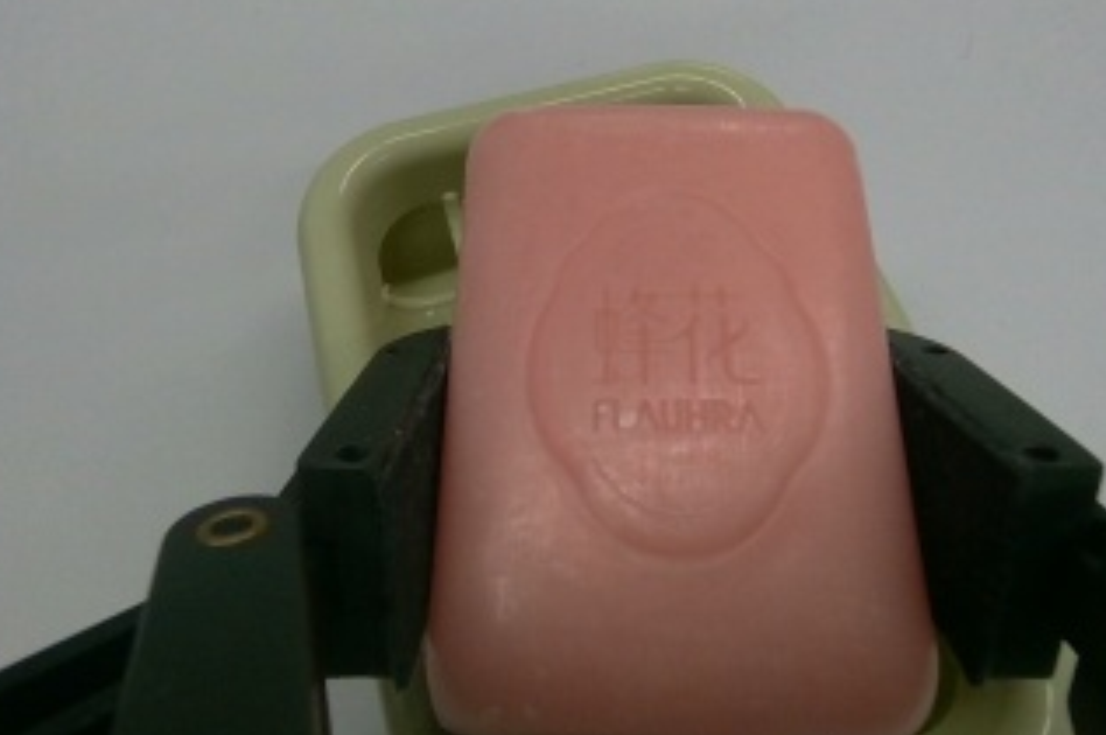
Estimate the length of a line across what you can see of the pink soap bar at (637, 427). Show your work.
Real size ~ 4.5 cm
Opposite edges: (446, 427), (897, 427)
Apparent size = 897 - 446 = 451 px
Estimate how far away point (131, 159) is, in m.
0.16
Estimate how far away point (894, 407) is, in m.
0.08
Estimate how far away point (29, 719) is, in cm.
5.9
